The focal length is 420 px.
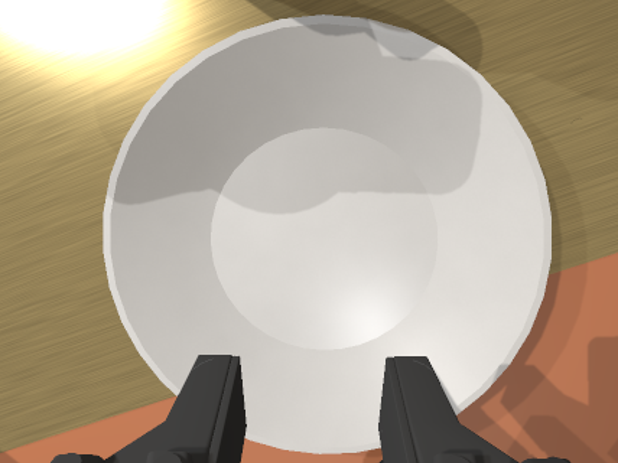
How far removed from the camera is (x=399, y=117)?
17.2 centimetres

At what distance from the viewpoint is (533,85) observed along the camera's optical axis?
0.574ft

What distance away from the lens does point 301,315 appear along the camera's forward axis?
19.5 centimetres

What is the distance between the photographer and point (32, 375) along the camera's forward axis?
8.45 inches

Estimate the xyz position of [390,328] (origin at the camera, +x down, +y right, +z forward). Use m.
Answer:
(0.044, 0.037, 0.194)

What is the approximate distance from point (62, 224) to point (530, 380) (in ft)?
0.757

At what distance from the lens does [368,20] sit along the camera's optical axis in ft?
0.498

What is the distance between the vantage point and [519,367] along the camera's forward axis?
0.651 ft

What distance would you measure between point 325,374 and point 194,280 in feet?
0.241

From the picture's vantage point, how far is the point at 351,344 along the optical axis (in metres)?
0.197

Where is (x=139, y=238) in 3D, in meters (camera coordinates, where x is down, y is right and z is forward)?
(0.003, -0.071, 0.179)

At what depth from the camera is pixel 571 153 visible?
0.179 m
